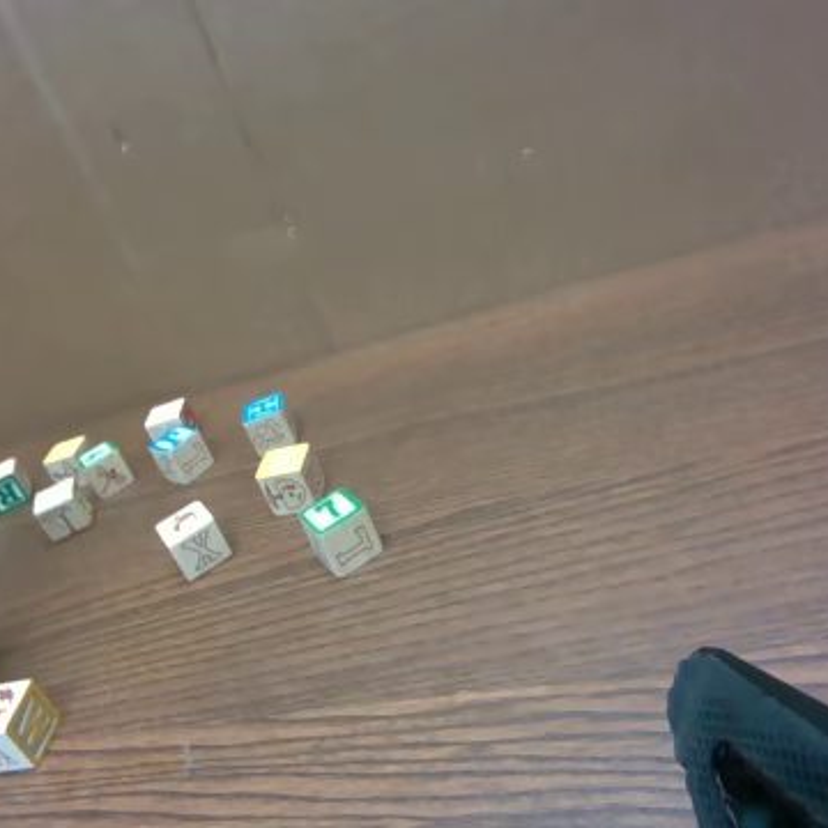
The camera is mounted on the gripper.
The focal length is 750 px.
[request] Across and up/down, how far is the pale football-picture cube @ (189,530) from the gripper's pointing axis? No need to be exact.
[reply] It's 8 cm to the left and 17 cm down in the gripper's frame.
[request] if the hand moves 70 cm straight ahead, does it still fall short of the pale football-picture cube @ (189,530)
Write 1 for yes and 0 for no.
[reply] 0
